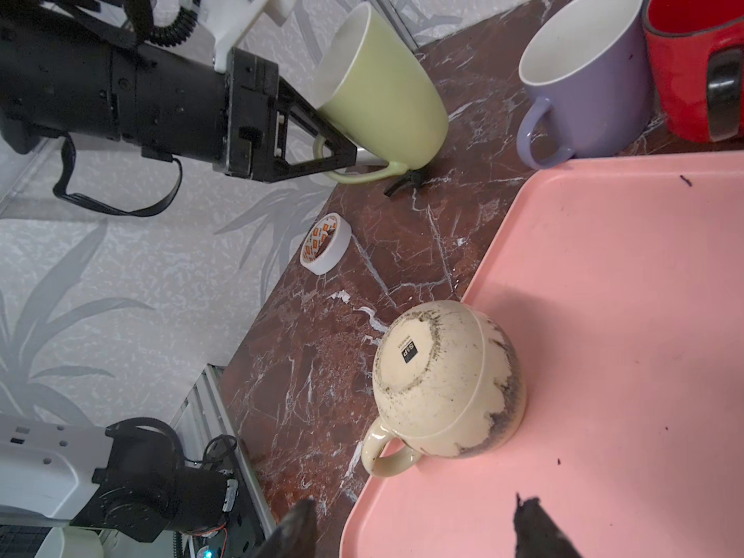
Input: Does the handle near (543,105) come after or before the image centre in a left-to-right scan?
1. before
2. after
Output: 2
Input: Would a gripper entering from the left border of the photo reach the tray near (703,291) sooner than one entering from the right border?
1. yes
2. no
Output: 2
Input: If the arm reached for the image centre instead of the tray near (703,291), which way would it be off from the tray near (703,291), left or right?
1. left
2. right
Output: 1
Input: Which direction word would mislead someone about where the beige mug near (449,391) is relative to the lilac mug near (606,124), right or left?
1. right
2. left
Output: 1
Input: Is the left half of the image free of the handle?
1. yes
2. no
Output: 1
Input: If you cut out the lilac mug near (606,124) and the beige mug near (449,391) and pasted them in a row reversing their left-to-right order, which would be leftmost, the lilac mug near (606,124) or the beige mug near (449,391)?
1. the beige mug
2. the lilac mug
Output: 2
